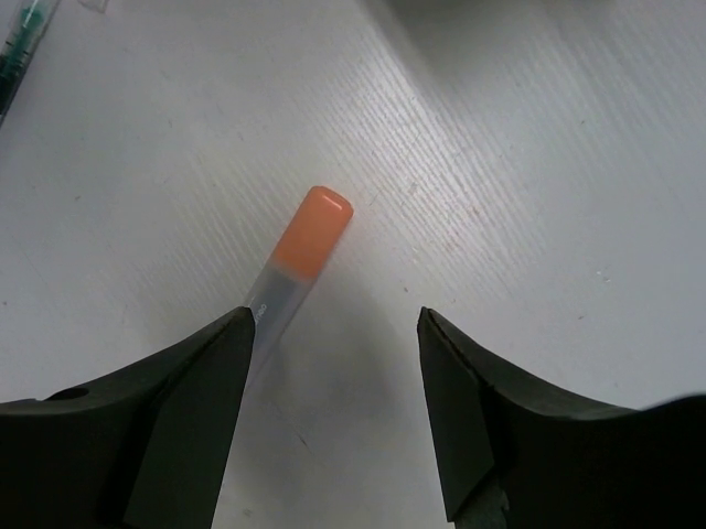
Going 4.3 centimeters along the direction the fingers point: short of the orange-capped white marker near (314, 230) still? Answer yes or no.
yes
Please say if the orange-capped white marker is on the left or right of the tool.
left
